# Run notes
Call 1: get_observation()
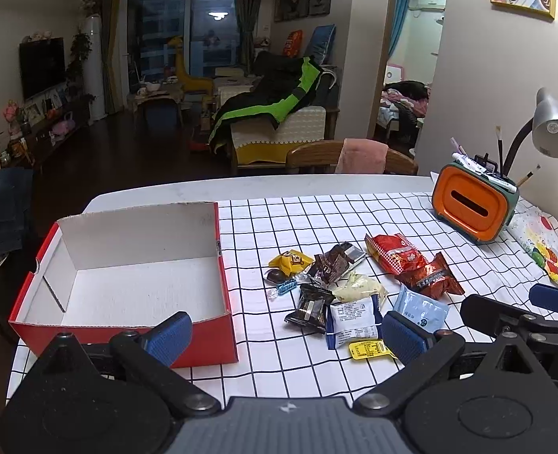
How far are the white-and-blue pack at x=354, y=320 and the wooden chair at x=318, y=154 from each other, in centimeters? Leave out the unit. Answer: 64.6
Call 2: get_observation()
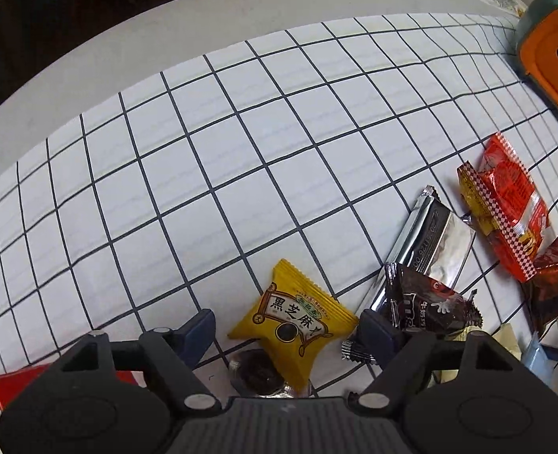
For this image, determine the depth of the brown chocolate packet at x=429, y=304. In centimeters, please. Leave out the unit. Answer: 13.8
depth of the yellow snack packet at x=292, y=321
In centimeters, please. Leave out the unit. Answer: 15.0
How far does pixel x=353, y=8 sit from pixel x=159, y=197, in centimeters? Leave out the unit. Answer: 27.1
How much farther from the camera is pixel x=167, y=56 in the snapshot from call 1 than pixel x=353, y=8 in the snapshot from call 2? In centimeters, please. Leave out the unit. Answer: 375.6
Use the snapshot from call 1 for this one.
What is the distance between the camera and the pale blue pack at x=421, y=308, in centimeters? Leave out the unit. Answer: 39.3
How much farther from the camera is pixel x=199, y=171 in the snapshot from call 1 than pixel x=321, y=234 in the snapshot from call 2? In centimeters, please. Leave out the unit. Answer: 215.6
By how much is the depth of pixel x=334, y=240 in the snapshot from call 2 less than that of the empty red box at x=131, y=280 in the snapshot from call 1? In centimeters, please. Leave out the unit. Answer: 25.4
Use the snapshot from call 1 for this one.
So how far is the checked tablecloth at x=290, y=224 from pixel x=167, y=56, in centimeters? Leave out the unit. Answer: 476.1
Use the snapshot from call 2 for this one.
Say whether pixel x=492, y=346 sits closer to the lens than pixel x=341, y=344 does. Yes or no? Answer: Yes
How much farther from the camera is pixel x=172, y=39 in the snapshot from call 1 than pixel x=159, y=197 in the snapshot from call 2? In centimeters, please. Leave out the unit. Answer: 364.2
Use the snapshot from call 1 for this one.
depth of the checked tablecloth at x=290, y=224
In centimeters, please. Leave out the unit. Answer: 58.9
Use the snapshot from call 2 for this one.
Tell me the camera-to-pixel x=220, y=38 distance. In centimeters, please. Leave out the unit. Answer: 22.1
